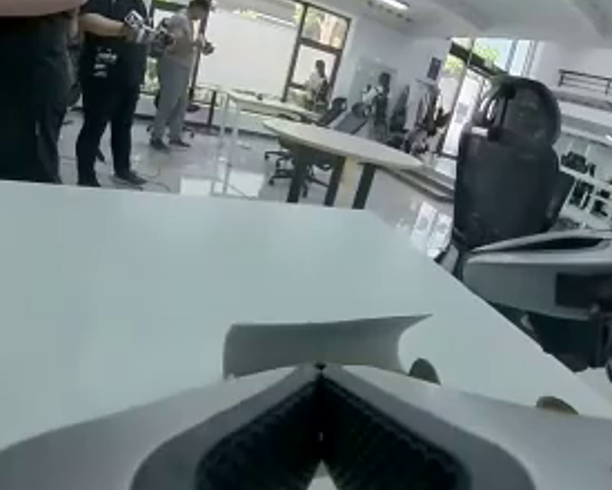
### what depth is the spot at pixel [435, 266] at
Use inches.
Maybe 21 in.

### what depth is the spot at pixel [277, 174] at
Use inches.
Maybe 144 in.

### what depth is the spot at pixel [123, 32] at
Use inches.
Maybe 59 in.

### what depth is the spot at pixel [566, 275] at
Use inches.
Maybe 6 in.

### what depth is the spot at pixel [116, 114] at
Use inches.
Maybe 82 in.

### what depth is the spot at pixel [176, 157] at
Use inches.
Maybe 135 in.

